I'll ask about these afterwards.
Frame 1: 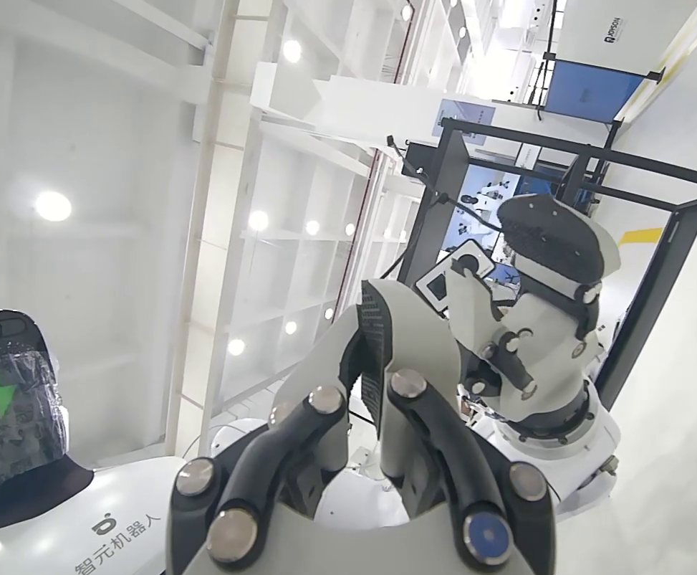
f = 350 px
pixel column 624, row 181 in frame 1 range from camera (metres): 2.30
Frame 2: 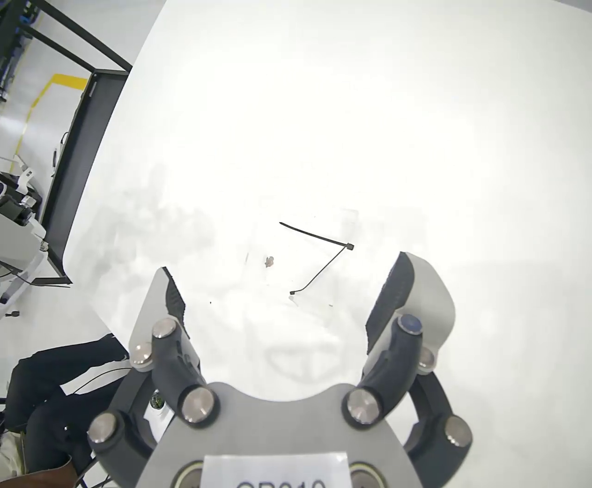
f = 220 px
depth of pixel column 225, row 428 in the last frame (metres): 0.05
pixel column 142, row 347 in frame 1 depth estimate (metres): 3.62
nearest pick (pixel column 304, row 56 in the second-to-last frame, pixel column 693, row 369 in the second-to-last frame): pixel column 693, row 369 in the second-to-last frame
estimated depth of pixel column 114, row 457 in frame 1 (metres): 3.74
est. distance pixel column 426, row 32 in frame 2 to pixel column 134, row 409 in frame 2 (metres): 0.36
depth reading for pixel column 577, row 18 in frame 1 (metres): 2.12
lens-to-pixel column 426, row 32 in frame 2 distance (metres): 0.21
